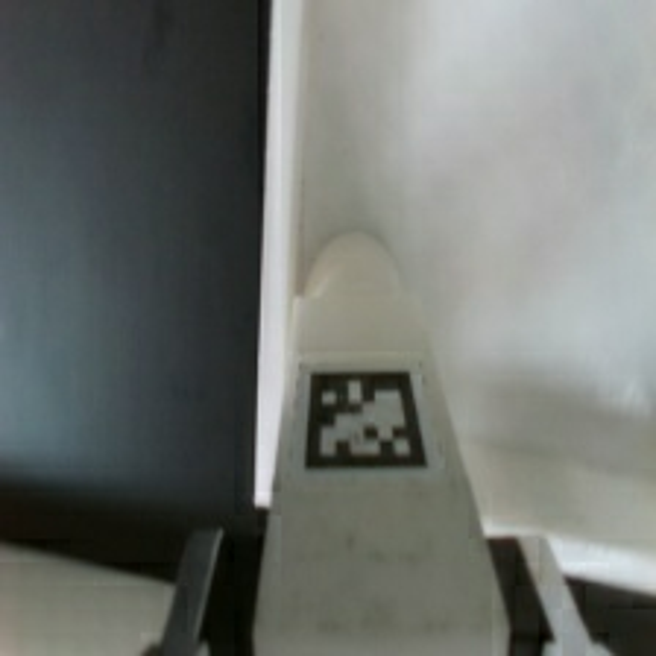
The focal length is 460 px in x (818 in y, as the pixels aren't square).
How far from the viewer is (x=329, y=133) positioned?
0.441ft

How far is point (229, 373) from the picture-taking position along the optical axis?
15.5 centimetres

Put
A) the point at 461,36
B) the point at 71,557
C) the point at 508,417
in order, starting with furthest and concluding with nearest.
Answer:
the point at 71,557, the point at 508,417, the point at 461,36

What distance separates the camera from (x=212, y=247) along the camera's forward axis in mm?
146

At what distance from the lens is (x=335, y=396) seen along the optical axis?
0.08 m

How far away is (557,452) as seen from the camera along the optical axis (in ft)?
0.50

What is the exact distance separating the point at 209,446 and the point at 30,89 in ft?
0.27

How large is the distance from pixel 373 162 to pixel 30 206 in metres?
0.11

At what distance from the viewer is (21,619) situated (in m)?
0.16

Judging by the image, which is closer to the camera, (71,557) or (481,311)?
(481,311)

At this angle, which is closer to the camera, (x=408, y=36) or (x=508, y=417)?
(x=408, y=36)

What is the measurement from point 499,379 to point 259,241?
80mm

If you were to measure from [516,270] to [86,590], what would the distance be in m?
0.16

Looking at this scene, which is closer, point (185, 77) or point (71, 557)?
point (185, 77)

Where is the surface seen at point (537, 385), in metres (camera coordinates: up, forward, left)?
(-0.011, 0.149, -0.066)

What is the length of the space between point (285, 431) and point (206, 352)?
0.09 metres

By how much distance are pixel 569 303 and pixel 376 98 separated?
0.227 feet

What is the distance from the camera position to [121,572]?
17.5cm

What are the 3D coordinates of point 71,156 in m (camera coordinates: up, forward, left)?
(0.028, 0.142, 0.080)

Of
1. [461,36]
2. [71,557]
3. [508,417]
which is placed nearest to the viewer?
[461,36]

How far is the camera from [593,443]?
0.15 metres

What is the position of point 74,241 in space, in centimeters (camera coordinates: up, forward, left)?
(1.4, 14.8, 8.2)

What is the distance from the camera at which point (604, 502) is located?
146 mm
